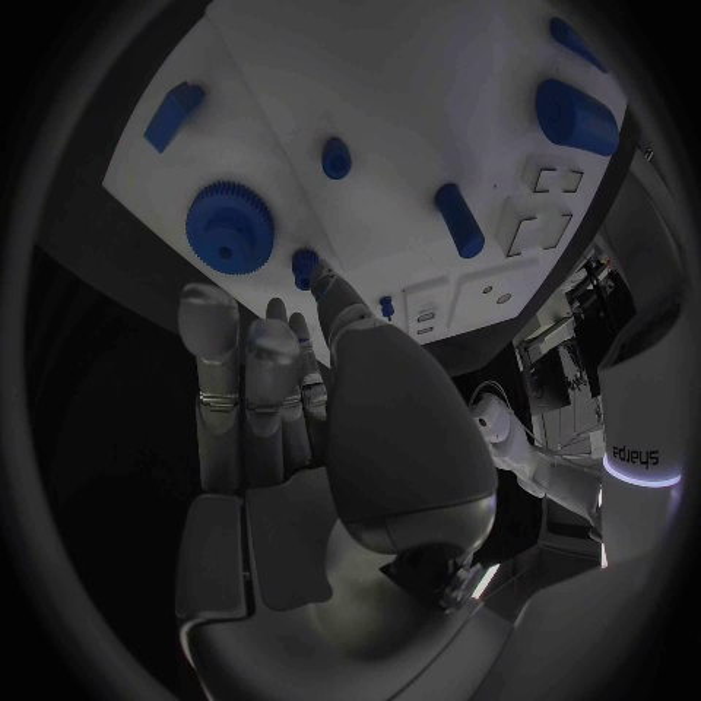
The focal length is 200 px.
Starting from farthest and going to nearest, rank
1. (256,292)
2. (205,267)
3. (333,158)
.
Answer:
1. (256,292)
2. (205,267)
3. (333,158)

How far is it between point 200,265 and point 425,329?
28.4 cm

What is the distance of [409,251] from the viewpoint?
0.161m

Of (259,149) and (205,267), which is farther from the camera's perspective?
(205,267)

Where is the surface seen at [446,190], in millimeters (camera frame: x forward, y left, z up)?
(95, -61, 77)

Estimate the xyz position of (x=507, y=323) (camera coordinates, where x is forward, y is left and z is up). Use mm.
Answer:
(318, -330, 43)

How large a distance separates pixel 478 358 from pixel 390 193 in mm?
550

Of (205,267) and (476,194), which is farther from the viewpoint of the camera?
(205,267)

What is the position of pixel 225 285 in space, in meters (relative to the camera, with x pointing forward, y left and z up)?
(0.164, 0.114, 0.049)

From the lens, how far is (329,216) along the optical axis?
0.112 m

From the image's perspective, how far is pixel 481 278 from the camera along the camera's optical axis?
0.610 ft

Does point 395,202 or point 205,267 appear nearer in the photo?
point 395,202

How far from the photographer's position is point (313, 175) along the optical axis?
89 millimetres

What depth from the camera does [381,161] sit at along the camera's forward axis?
0.085 m

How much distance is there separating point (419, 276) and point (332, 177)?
140mm

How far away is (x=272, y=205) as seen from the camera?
11.1 centimetres

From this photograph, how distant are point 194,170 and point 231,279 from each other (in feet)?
0.296

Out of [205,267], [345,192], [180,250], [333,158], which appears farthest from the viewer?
[205,267]

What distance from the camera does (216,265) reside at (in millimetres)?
116

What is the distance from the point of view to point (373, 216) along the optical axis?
114 mm

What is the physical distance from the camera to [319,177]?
0.090 metres

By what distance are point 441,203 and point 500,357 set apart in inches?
61.52
